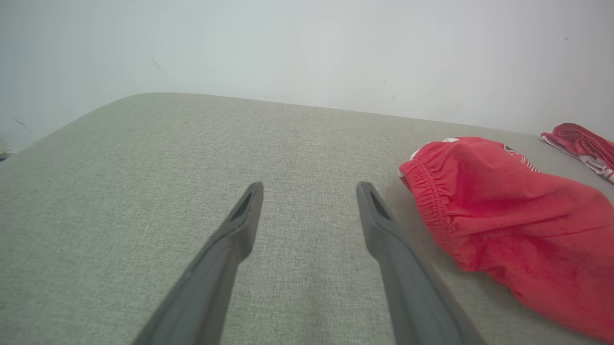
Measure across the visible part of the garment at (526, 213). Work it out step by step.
Real span ≈ 9.0 cm
Opposite edges: (494, 279), (546, 174)
Span in the image = √((546 - 494)² + (279 - 174)²) = 117 px
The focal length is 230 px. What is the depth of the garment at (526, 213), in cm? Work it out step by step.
Distance = focal length × real span / span in the image = 230 × 9.0 / 117 = 17.7 cm
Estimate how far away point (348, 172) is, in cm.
27.4
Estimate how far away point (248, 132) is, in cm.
32.5
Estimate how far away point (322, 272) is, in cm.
18.4
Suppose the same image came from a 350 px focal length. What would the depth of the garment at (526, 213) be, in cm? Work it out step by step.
Distance = focal length × real span / span in the image = 350 × 9.0 / 117 = 26.9 cm
